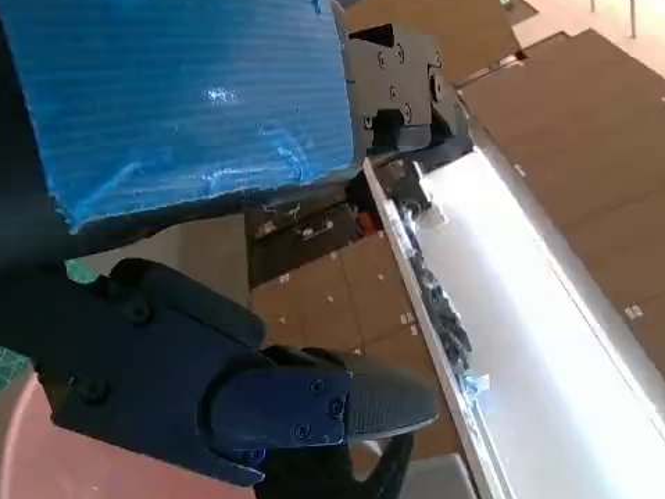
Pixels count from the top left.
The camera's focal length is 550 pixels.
Depth to the spot at pixel 629,7, please. Tell me briefly. Answer: Approximately 12.5 feet.
depth from camera for the spot at pixel 424,200
Answer in a sentence. Answer: I'd estimate 11.0 feet.
Is the spot at pixel 250,402 in excess of 0.54 feet from the lens? Return a boolean. Answer: False
The spot at pixel 632,60 to the spot at pixel 250,402, how far? Answer in a sentence. Answer: It comes to 11.6 feet.
